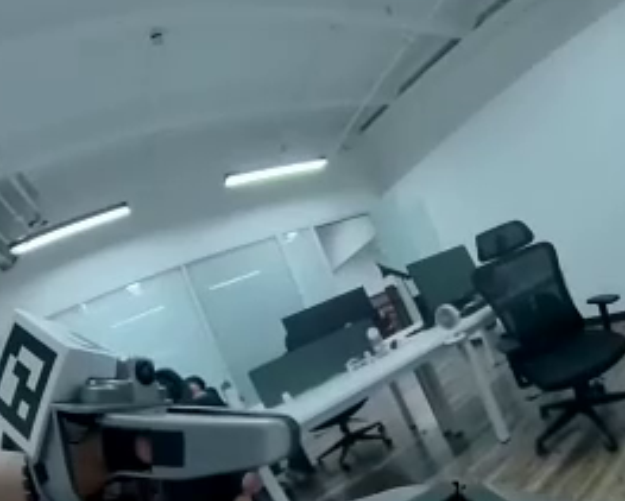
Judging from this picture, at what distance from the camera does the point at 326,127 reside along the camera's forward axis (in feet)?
16.87

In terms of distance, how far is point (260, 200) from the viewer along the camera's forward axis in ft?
15.65

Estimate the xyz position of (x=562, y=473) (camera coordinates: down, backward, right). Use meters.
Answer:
(0.975, -1.101, 1.013)

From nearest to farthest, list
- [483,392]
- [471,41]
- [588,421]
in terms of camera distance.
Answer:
[588,421], [483,392], [471,41]

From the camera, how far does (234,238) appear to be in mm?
4544

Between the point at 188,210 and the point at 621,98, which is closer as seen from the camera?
the point at 621,98

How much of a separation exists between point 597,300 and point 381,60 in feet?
11.14

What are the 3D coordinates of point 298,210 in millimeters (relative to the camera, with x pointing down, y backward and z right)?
(-520, -4899, -190)

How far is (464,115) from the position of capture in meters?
3.52

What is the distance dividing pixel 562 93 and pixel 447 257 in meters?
1.80

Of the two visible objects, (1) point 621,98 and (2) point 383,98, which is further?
(2) point 383,98

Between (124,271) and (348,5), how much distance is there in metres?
3.36

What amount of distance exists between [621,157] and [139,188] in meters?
4.82

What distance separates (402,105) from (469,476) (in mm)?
4205

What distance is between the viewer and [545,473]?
46.22 inches

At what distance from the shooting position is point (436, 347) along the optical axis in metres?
1.68

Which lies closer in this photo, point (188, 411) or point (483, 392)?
point (188, 411)

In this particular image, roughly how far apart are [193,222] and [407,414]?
3.20 meters

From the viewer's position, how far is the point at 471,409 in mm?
2349

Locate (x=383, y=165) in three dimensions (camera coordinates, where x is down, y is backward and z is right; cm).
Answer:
(-120.8, -502.9, 93.8)

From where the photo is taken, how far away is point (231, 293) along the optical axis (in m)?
4.37

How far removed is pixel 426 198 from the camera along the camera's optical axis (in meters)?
4.33

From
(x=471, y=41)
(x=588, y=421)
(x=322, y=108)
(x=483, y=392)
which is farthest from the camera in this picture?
(x=322, y=108)
